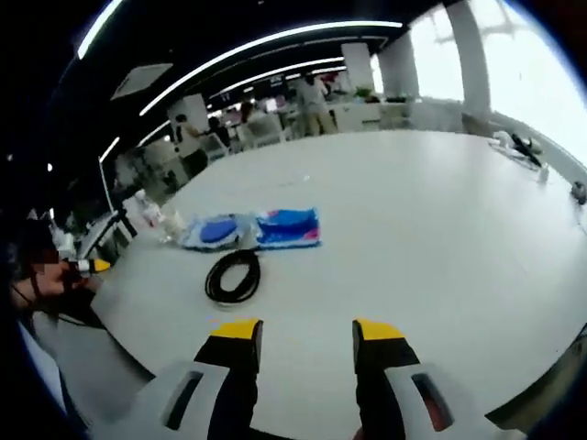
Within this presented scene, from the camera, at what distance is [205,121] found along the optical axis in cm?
353.4

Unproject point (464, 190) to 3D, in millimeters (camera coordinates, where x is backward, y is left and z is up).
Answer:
(-368, -422, 101)

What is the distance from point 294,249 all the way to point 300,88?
8.816 ft

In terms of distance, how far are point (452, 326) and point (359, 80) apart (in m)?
4.927

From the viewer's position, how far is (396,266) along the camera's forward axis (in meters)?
0.267

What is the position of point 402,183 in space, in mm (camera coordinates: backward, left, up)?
(-445, -257, 116)

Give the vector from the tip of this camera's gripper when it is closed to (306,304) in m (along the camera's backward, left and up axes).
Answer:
(-0.128, 0.005, -0.050)

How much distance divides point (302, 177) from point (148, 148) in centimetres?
510.0

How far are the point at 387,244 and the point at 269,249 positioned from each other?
21.5 centimetres

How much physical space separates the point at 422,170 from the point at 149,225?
2.708 feet

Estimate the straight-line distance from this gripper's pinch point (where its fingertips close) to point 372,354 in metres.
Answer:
0.062

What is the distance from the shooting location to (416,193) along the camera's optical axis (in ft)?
1.304

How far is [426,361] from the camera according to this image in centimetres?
14.8

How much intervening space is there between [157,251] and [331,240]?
1.652ft

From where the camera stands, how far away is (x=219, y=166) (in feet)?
3.384

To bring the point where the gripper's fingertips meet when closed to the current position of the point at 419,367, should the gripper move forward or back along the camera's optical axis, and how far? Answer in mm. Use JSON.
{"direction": "back", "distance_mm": 76}

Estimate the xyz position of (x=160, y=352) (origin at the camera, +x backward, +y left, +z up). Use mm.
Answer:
(-212, 241, -211)

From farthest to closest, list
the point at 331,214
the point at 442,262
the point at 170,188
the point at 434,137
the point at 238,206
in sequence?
the point at 170,188 > the point at 434,137 > the point at 238,206 > the point at 331,214 > the point at 442,262

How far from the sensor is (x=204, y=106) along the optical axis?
11.871 feet

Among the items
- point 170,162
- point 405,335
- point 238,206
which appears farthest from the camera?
point 170,162

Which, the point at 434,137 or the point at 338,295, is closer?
the point at 338,295

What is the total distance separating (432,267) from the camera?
0.805 ft

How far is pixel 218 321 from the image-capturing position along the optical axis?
25.7cm

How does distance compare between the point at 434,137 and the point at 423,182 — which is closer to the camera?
the point at 423,182

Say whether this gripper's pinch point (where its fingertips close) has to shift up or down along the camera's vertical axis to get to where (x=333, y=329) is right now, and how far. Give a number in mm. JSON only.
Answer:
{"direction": "down", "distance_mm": 71}

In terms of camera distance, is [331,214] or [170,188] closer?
[331,214]

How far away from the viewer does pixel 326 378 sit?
6.68 inches
